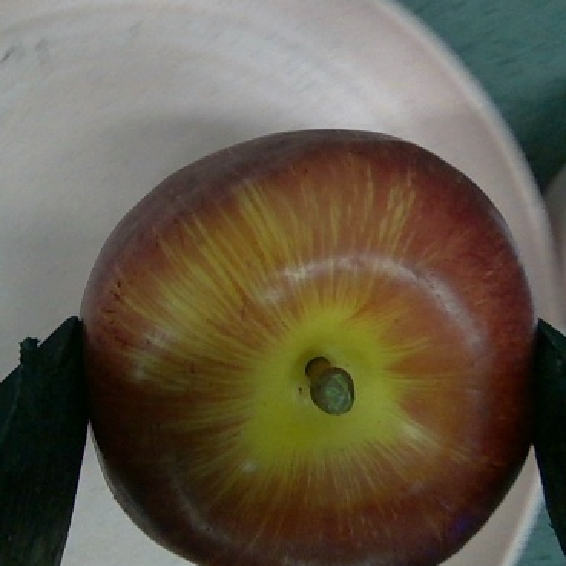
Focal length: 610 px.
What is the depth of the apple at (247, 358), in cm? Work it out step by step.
Real size ≈ 6.6 cm
Edges: (85, 358), (531, 358)
Size in the image = 531 - 85 = 446 px
Depth = focal length * real size / size in the image = 610 * 6.6 / 446 = 9.0 cm
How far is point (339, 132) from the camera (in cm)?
9.6
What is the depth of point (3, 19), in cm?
16.8
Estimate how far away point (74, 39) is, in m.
0.175
